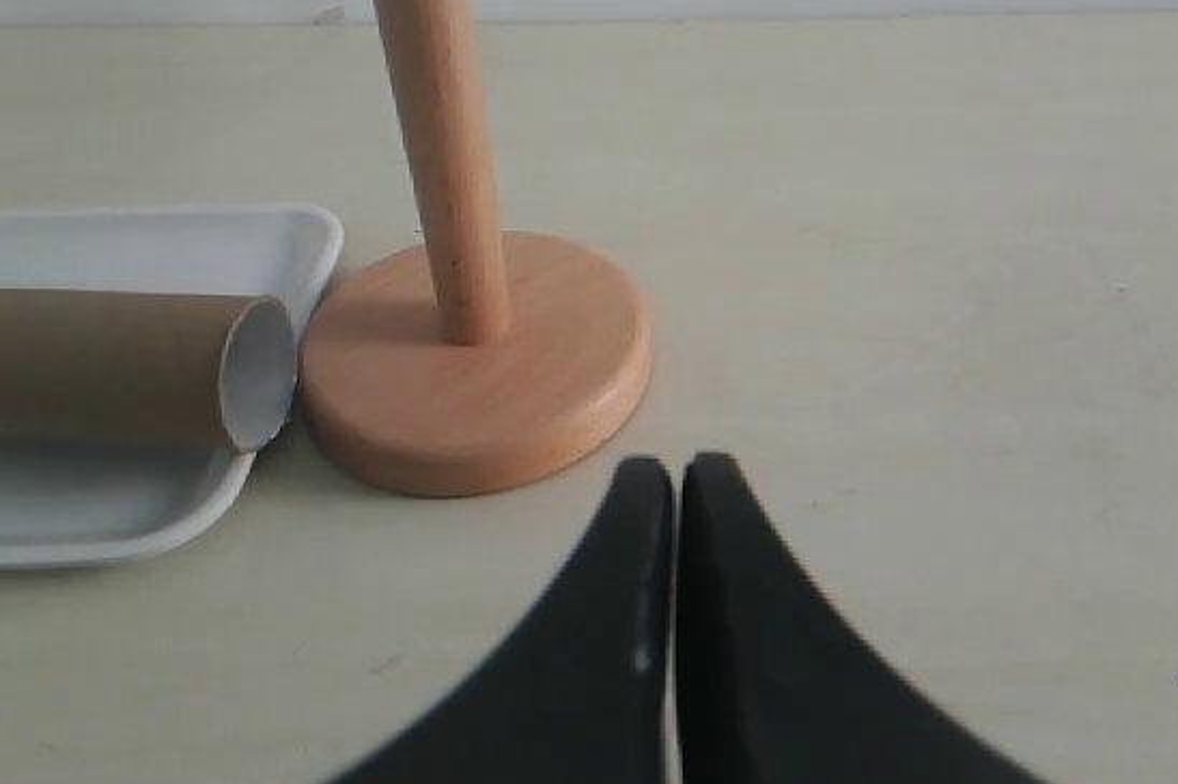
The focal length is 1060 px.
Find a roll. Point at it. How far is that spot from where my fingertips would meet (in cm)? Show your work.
Where the fingertips would meet: at (681, 529), depth ≈ 12.0 cm
Roll: at (160, 369), depth ≈ 32.7 cm
Ahead = object depth - fingertip depth = 32.7 - 12.0 = 20.7 cm
Right of the fingertips ≈ -16.0 cm
Down from the fingertips ≈ 0.5 cm
Total distance = √(ahead² + right² + down²) = √(20.7² + (-16.0)² + 0.5²) = 26.2 cm
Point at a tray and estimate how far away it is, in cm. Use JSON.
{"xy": [78, 507], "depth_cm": 34.7}
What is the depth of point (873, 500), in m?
0.344
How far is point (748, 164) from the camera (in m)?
0.525
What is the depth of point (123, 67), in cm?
62.9
